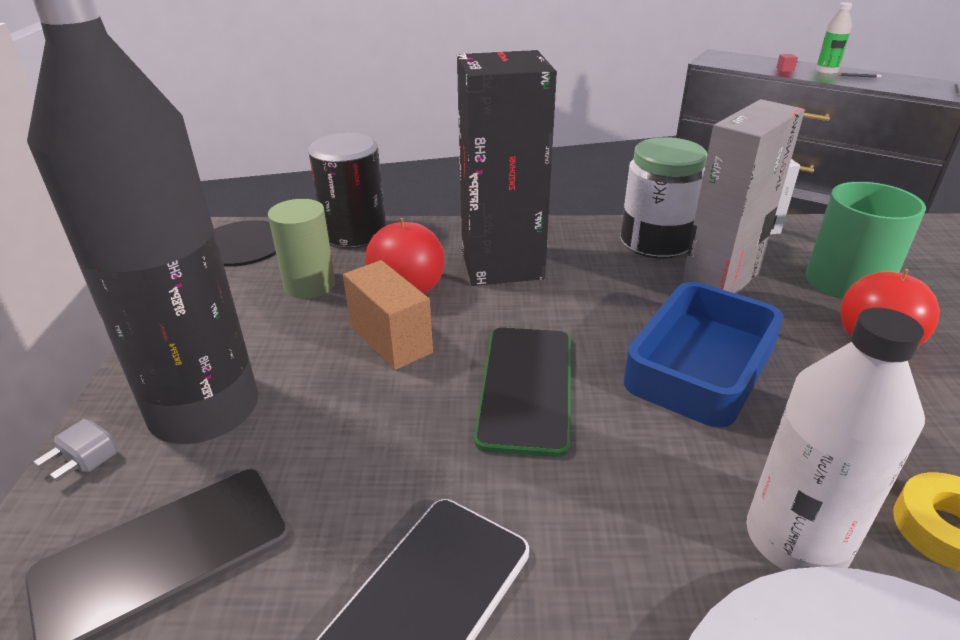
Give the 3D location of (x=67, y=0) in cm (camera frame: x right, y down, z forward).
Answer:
(-22.1, -17.1, 35.8)

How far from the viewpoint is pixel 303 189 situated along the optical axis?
121.42 inches

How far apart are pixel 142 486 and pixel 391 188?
271.1 centimetres

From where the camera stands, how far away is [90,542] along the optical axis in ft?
1.416

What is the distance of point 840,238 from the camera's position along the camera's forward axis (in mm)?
639

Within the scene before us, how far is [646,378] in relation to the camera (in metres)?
0.536

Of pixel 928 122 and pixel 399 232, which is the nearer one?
pixel 399 232

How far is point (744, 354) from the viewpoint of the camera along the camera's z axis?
0.590 meters

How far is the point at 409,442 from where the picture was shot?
0.512 metres

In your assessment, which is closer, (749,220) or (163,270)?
(163,270)

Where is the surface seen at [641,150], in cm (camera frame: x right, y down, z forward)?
(16.7, -17.6, 69.1)

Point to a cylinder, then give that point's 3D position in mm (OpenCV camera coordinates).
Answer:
(302, 247), at (-170, -70, 639)

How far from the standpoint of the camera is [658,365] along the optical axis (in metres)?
0.529

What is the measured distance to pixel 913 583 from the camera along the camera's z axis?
39.4cm

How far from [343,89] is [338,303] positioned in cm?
267.3

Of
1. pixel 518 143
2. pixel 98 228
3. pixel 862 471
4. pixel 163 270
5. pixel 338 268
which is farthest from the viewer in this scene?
pixel 338 268

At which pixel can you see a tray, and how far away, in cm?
(703, 350), 59.5 cm

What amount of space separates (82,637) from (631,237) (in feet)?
1.939

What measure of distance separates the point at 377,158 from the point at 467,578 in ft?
1.532
